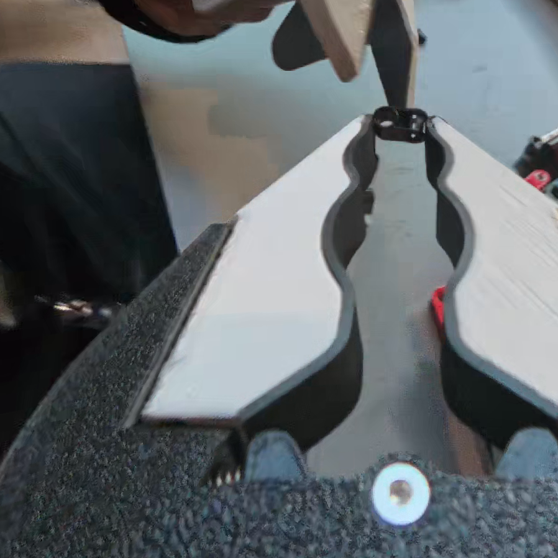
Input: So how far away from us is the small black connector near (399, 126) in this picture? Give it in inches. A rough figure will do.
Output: 5 inches
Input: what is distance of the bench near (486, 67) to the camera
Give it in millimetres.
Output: 257 millimetres
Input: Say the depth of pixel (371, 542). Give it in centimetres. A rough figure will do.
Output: 5 centimetres
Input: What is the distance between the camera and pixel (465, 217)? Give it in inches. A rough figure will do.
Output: 4 inches
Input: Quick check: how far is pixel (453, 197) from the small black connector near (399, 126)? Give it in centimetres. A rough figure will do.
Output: 5 centimetres
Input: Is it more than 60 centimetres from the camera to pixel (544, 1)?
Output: no
